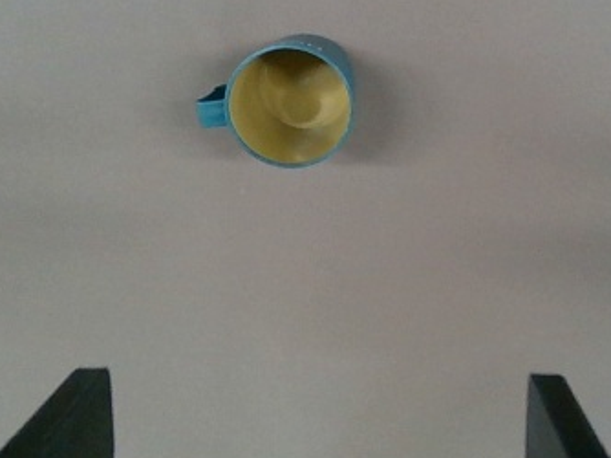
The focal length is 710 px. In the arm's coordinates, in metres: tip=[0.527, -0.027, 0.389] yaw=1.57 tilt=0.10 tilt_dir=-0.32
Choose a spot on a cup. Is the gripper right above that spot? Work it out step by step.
Cup: at (284, 101)
Spot straight below the gripper: (369, 100)
Offset right in the image ≈ -0.065 m
Offset up in the image ≈ 0.000 m
Image right, in the arm's axes = (cos(yaw), sin(yaw)) = (cos(1.57), sin(1.57)) = (0.001, 1.000)
Image up, in the arm's axes = (-sin(yaw), cos(yaw)) = (-1.000, 0.001)
Move = offset right * image right + offset up * image up = -0.065 * (0.001, 1.000) + 0.000 * (-1.000, 0.001) = (0.000, -0.065) m
New position = tip + move = (0.527, -0.027) + (0.000, -0.065) = (0.527, -0.092) m
Distance to move = sqrt(0.000^2 + (-0.065)^2) = 0.065 m
Lined up (within 0.02 m)? 0.065 >= 0.02, so no
